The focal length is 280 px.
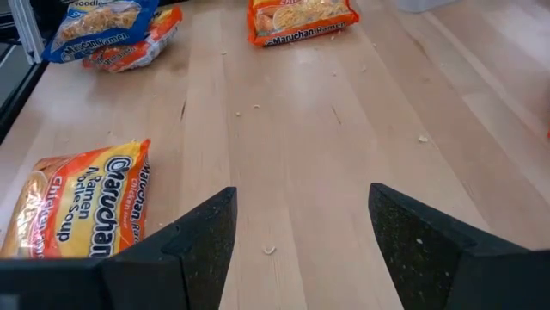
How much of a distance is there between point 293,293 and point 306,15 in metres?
0.316

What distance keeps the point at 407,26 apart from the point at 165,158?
333mm

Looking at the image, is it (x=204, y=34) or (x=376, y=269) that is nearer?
(x=376, y=269)

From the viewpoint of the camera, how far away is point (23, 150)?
1.045 feet

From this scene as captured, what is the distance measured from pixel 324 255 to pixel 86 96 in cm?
35.8

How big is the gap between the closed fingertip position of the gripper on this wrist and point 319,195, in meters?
0.127

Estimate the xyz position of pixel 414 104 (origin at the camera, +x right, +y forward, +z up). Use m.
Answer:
(0.138, 0.276, 0.050)

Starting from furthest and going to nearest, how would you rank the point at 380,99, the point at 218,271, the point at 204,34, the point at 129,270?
the point at 204,34 → the point at 380,99 → the point at 218,271 → the point at 129,270

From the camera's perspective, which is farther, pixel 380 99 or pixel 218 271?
pixel 380 99

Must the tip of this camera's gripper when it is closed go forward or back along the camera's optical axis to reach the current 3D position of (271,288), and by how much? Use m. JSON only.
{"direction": "forward", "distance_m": 0.085}

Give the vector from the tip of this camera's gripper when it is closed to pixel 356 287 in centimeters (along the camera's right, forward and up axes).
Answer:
(4.4, 7.9, -7.0)

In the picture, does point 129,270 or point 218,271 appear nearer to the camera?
point 129,270

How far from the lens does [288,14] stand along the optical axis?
36.1 centimetres

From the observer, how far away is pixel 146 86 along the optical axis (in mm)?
357

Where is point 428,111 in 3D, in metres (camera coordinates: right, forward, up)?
(0.147, 0.268, 0.042)

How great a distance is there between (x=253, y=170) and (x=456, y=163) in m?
0.173

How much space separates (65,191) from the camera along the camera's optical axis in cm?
21.8

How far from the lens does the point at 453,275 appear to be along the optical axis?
0.063 metres

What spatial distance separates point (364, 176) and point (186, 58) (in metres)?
0.289

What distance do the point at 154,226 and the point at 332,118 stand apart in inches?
7.54

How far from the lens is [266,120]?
0.958ft

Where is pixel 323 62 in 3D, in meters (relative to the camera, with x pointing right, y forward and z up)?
(0.058, 0.335, 0.110)

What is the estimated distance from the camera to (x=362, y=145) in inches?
10.09

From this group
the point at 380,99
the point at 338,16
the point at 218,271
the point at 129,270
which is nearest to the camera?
the point at 129,270

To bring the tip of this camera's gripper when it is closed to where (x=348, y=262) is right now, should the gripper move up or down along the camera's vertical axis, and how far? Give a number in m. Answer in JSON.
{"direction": "down", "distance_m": 0.057}

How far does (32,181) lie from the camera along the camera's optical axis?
233mm

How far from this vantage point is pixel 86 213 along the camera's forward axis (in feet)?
0.676
